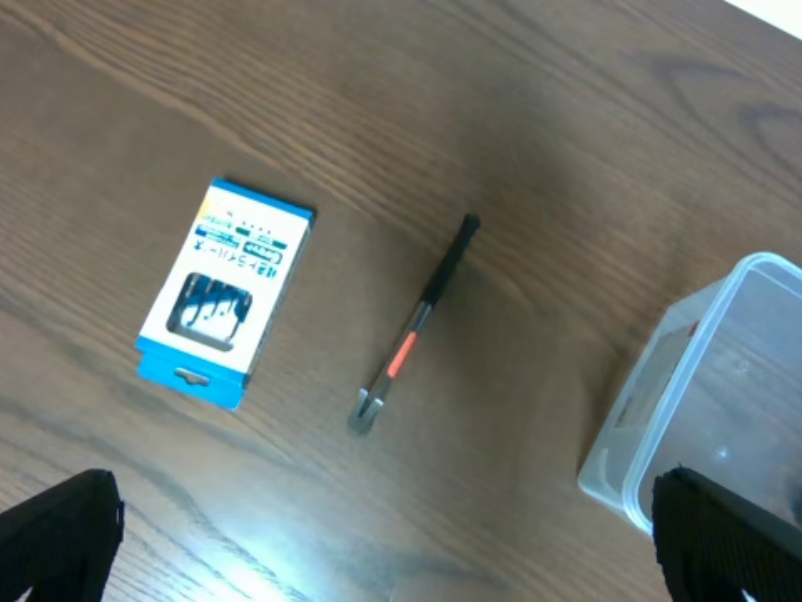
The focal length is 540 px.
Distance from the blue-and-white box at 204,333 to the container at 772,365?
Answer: 42.6 centimeters
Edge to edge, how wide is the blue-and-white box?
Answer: 7.8 centimeters
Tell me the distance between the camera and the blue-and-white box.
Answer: 37.1 centimeters
